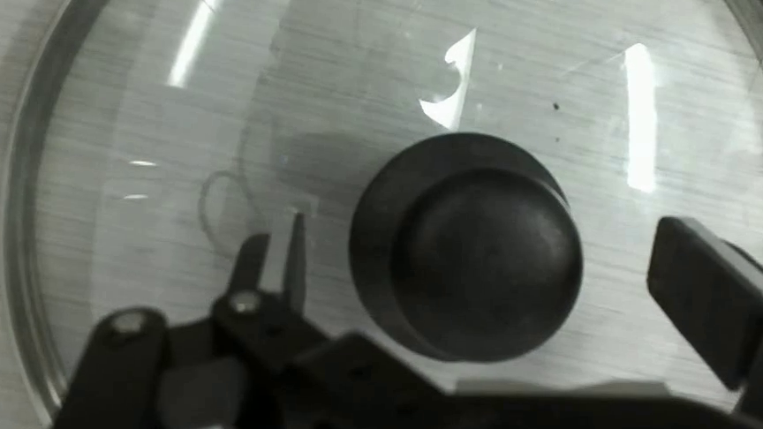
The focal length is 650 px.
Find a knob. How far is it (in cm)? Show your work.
Pixel: (486, 262)
Endpoints: (349, 247), (581, 247)
Size in the image = 581 - 349 = 232 px
Real size ~ 6.0 cm
Depth = focal length * real size / size in the image = 650 * 6.0 / 232 = 16.8 cm
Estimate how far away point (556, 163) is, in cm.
21.5
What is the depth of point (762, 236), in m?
0.223
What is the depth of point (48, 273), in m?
0.204
